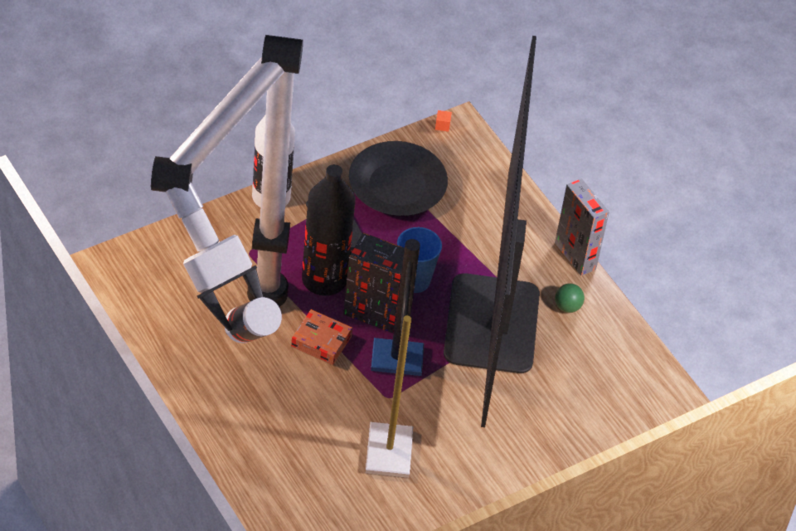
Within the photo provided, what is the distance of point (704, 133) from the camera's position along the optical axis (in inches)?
233.98

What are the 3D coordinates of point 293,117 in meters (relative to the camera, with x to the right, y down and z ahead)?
(-0.251, -0.357, 5.866)

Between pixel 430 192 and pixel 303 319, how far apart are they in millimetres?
411

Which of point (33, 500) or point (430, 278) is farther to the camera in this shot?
point (33, 500)

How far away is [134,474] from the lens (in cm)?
430.1

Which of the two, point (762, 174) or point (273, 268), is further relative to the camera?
point (762, 174)

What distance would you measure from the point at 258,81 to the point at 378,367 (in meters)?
0.692

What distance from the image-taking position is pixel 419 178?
4851 mm

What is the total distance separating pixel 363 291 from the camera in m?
4.546

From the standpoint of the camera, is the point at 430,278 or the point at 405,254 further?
the point at 430,278

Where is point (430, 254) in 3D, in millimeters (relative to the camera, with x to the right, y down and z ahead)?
(63, -21, 4658)

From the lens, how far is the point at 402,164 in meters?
4.872

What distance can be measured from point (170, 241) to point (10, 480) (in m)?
0.764

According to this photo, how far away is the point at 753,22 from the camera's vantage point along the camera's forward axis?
6.204 metres

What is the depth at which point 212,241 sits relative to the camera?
4.096 metres

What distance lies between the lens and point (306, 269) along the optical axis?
461.7 cm

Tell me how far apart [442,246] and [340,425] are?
1.581ft
